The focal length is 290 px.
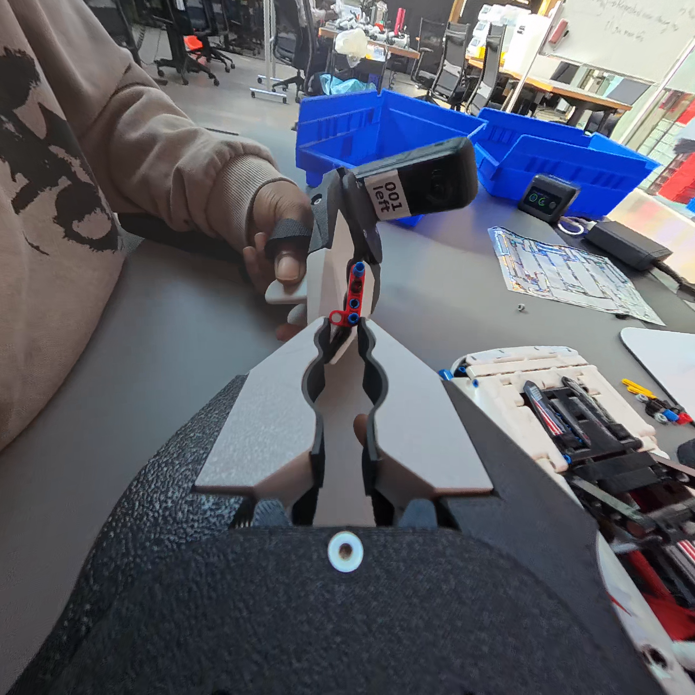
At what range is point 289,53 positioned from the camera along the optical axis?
3.37 m

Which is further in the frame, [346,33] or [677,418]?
[346,33]

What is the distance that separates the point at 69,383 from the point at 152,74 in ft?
16.02

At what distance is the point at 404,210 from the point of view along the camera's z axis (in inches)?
9.28

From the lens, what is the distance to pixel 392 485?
2.81 inches

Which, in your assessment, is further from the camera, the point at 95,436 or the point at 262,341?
the point at 262,341

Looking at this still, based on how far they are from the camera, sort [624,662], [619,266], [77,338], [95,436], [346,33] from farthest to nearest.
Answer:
1. [346,33]
2. [619,266]
3. [77,338]
4. [95,436]
5. [624,662]

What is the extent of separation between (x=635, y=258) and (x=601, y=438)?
1.468ft

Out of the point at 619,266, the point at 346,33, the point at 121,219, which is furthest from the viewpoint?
the point at 346,33

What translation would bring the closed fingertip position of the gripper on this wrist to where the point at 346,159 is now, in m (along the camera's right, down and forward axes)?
(-0.002, -0.327, 0.378)

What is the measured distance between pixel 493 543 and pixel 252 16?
6.76 meters

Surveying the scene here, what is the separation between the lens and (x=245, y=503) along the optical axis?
6.1 centimetres

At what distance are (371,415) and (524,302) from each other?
336mm

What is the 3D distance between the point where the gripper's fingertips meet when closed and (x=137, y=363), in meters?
0.16

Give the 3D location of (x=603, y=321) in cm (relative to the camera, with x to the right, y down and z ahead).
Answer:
(30.0, -3.0, 34.2)

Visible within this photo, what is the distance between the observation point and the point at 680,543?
11.7 centimetres

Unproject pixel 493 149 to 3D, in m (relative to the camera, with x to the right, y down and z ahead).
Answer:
(0.335, -0.455, 0.669)

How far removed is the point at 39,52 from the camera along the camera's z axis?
0.19 meters

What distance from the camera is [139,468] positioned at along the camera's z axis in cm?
16.4

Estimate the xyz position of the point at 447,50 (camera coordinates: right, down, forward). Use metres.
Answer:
(1.218, -3.632, 3.562)

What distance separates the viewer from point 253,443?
0.07 meters

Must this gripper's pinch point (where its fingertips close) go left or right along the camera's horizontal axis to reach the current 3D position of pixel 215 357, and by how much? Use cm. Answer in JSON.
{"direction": "left", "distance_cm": 10.0}

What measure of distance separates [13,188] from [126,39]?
389.6 centimetres

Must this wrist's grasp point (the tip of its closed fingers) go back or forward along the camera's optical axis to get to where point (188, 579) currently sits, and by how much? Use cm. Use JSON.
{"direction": "back", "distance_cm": 10.6}

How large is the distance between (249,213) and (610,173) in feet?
2.17

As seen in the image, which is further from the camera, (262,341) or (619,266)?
(619,266)

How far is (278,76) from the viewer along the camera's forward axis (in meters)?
4.04
